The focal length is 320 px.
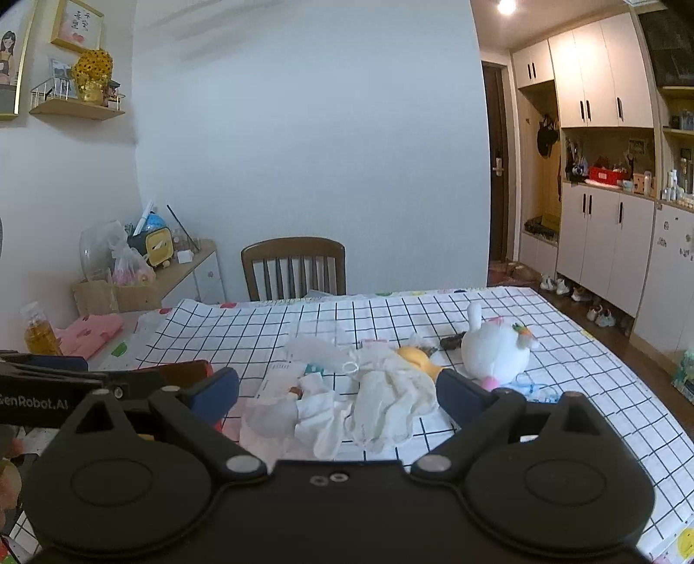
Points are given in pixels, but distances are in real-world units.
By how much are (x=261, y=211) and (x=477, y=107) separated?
43.36 inches

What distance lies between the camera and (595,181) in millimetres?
1738

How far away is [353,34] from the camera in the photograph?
1.066m

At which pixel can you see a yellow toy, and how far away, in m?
[416,357], 0.469 m

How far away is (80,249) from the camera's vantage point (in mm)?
751

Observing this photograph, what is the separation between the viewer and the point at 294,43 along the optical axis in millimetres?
1070

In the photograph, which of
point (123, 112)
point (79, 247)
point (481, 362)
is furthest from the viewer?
point (123, 112)

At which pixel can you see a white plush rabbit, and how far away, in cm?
[495, 349], 41.0 cm

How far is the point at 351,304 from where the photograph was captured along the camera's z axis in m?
0.737

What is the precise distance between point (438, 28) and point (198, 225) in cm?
145.4

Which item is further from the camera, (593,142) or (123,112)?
(593,142)

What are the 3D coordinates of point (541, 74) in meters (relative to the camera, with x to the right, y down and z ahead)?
(1.763, -1.941, 1.910)

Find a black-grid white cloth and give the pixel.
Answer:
[561, 387]

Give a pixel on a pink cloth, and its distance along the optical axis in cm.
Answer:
(87, 334), 63.0 cm

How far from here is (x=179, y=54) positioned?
3.361ft

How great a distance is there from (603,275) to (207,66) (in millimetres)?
2774

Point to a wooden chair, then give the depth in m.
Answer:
(294,269), 1.403 m

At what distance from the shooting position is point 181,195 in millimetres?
1281

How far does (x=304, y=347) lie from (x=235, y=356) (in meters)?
0.138

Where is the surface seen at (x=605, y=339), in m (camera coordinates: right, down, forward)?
(1.860, 0.301, 1.683)

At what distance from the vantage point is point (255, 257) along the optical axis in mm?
1336

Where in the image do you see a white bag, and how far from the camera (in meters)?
[299,416], 0.387 meters

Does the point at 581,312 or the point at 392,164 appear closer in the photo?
the point at 392,164
